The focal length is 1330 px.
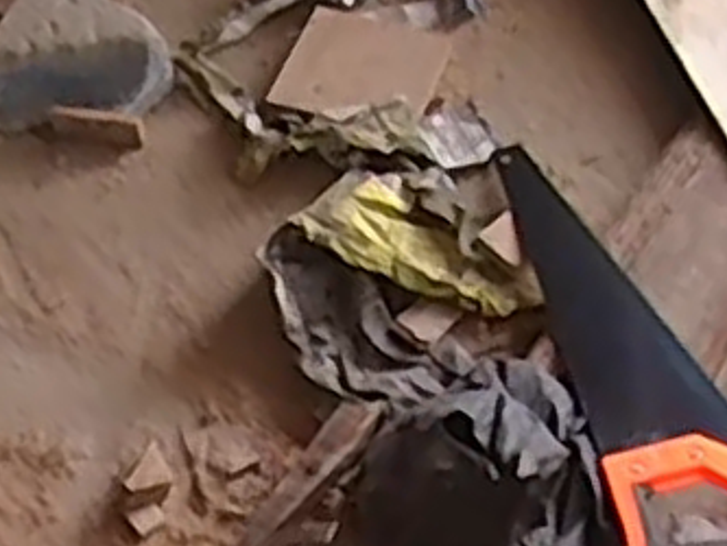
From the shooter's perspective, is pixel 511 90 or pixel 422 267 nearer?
pixel 422 267

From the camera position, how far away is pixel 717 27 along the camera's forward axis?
3.521 feet

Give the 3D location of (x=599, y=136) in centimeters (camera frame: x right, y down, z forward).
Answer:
(18.8, -10.8, 104.2)

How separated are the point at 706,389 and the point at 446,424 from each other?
0.635ft

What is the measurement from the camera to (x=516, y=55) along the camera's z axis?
3.624 feet

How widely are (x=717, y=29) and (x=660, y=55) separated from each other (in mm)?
55

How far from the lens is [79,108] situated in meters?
1.080

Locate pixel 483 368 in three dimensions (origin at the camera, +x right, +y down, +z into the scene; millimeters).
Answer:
(81, 64, 899)

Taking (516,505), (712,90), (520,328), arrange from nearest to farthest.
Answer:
(516,505)
(520,328)
(712,90)

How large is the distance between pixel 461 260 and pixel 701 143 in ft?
0.711

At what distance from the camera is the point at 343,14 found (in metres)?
1.127

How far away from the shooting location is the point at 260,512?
0.883 metres

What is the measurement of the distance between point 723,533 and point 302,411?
0.986 feet

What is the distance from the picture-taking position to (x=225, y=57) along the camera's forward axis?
1.116 meters

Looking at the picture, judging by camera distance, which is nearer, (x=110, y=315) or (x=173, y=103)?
(x=110, y=315)

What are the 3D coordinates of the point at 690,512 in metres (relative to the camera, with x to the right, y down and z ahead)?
(0.207, 0.151, 0.835)

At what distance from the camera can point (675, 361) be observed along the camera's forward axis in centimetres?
88.1

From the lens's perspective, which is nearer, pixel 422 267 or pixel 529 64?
pixel 422 267

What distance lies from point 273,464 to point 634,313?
0.266 metres

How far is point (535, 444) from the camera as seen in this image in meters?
0.770

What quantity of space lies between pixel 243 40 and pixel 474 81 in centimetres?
20.2

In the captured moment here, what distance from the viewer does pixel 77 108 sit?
42.49 inches

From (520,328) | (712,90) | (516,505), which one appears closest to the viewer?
(516,505)
